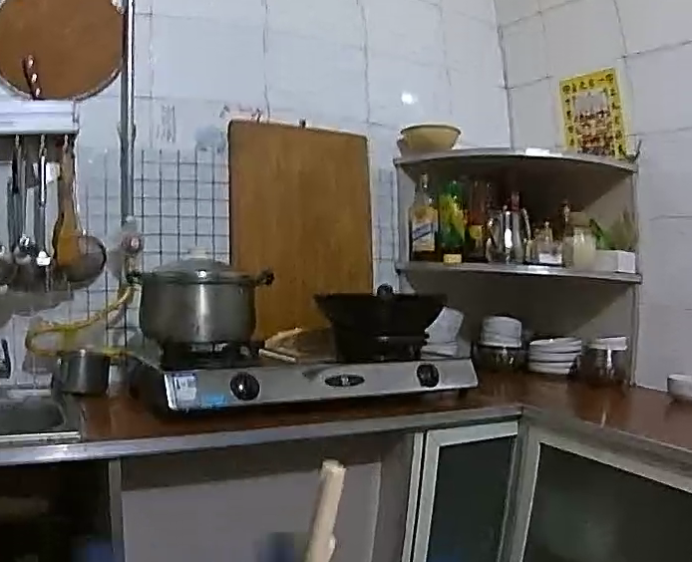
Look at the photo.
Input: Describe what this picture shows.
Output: A kitchen counter with a two-burner stove holding a silver pot and a black wok, next to corner shelves of bottles and dishes, with utensils hanging on the left and a wooden board against the tiled wall.
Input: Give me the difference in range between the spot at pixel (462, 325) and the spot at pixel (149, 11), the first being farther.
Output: by 41 centimeters
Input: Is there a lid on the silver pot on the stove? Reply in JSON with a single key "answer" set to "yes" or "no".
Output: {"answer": "yes"}
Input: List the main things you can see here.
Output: Stove, pot, wok, wooden board, hanging utensils, bottles, bowls, shelves, sink, cabinets
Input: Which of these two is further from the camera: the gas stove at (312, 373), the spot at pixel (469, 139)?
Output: The spot at pixel (469, 139) is the more distant one.
